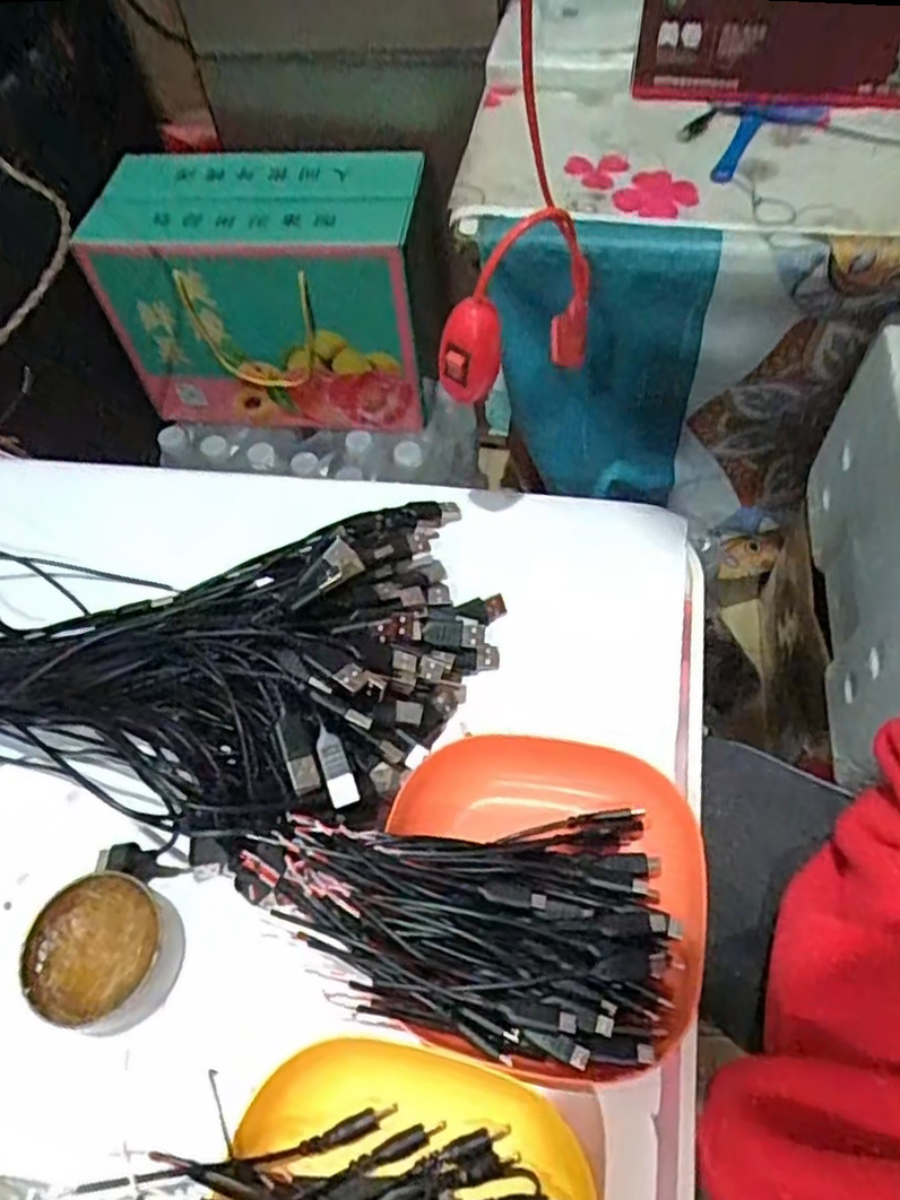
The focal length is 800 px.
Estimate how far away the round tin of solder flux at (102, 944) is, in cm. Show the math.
Opposite edges: (19, 956), (184, 956)
True span ≈ 7.5 cm
Span in pixels = 184 − 19 = 165 px
Depth = focal length × true span ÷ span in pixels = 800 × 7.5 ÷ 165 = 36.4 cm
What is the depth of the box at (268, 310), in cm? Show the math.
Opposite edges: (71, 246), (408, 246)
True span ≈ 36.1 cm
Span in pixels = 408 − 71 = 337 px
Depth = focal length × true span ÷ span in pixels = 800 × 36.1 ÷ 337 = 85.7 cm
